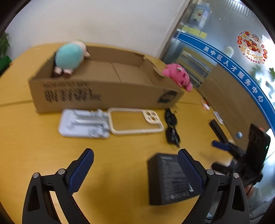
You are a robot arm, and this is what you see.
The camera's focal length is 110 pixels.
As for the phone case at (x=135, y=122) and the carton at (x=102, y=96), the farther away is the phone case.
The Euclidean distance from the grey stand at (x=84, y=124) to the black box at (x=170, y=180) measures 20.1 centimeters.
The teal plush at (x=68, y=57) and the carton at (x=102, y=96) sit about 19.7 centimeters from each other.
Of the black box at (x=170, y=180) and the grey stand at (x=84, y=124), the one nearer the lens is the black box.
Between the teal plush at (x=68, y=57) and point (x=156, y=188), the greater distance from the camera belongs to the teal plush at (x=68, y=57).
